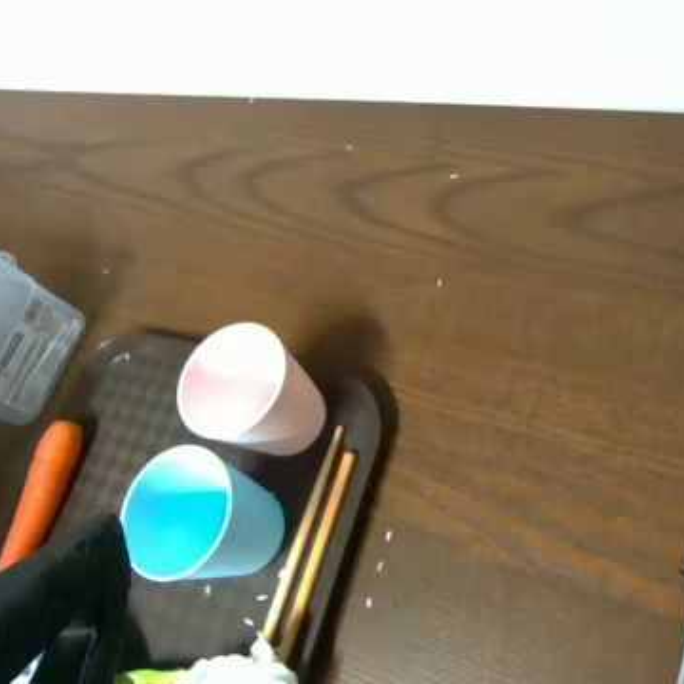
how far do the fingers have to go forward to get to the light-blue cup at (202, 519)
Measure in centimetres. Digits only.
24.6
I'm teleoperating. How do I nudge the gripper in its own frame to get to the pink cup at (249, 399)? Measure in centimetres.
left 11.0 / down 13.5 / forward 28.1
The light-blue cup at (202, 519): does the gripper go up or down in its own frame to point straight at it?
down
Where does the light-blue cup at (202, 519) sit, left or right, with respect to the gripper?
left
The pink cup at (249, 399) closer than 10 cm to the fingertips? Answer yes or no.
No
